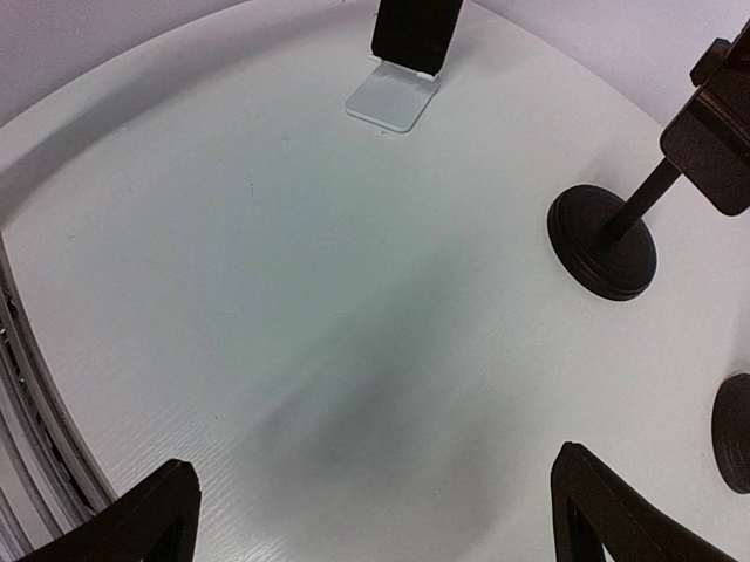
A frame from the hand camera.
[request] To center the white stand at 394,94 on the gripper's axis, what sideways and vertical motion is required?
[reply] 0.032 m to the right, 0.091 m up
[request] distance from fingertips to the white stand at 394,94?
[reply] 0.362 m
